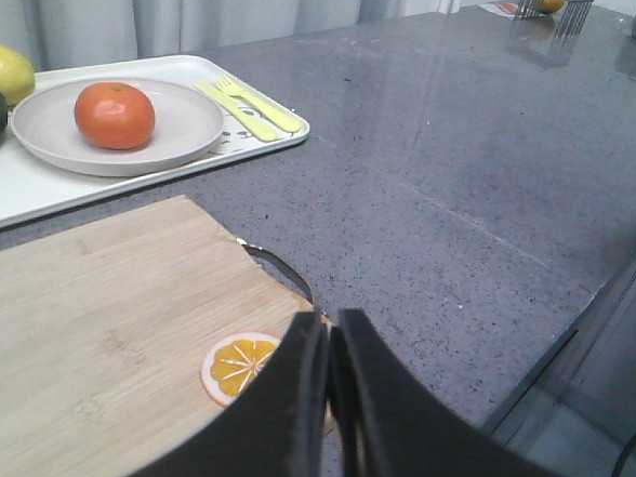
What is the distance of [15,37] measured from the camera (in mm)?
627

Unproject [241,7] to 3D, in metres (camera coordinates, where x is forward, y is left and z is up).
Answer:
(0.849, 0.123, 0.372)

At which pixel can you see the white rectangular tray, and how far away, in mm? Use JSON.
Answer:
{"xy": [36, 185], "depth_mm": 466}

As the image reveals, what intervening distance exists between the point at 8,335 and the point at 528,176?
0.521 m

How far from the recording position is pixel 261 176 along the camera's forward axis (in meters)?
0.530

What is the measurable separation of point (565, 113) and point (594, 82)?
0.649 feet

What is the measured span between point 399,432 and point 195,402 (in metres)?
0.251

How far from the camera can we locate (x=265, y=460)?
0.065m

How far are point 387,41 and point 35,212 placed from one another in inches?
28.50

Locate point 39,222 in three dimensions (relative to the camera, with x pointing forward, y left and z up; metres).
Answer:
(0.434, 0.223, 0.013)

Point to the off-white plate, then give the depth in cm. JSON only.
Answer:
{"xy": [188, 120], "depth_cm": 60.0}

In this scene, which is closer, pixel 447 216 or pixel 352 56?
pixel 447 216

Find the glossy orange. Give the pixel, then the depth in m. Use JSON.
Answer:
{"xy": [115, 115], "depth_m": 0.489}

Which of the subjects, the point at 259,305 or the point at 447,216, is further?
the point at 447,216

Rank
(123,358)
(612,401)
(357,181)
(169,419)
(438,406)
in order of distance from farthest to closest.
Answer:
(612,401), (357,181), (123,358), (169,419), (438,406)

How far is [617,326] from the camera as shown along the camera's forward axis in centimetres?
116.3

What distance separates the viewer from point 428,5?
116.8 cm

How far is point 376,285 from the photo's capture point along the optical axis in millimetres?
421

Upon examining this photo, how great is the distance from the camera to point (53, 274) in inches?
14.44

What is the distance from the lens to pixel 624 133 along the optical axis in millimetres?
739
